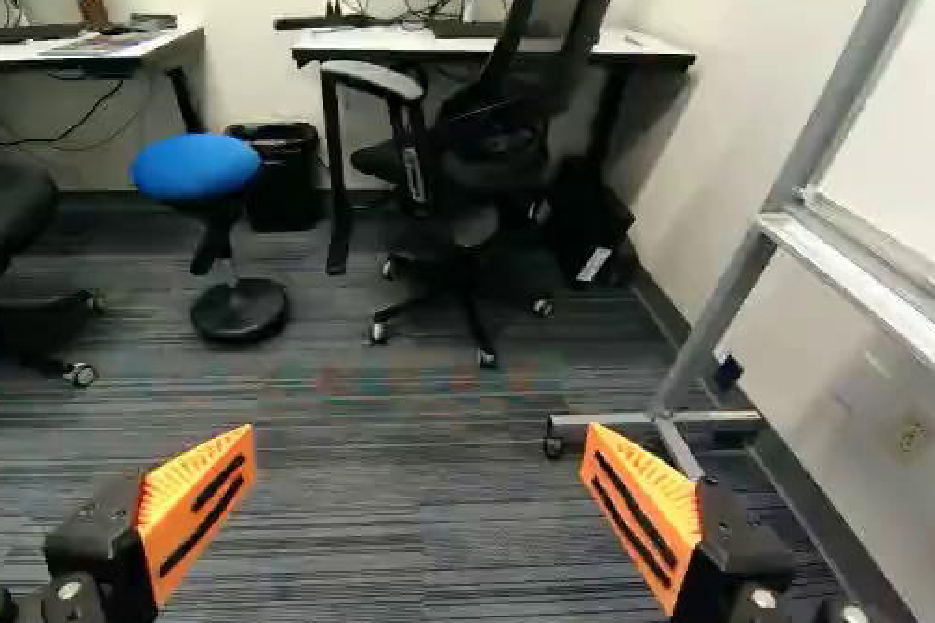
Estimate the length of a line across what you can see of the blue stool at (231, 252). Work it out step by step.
Actual span ~ 60.9 cm
Edge pixels: (183, 135), (266, 336)
Span in the image = sqrt((266 - 183)**2 + (336 - 135)**2) = 217 px
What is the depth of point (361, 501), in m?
1.052
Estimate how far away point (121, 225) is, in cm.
204.4
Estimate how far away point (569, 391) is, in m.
1.325
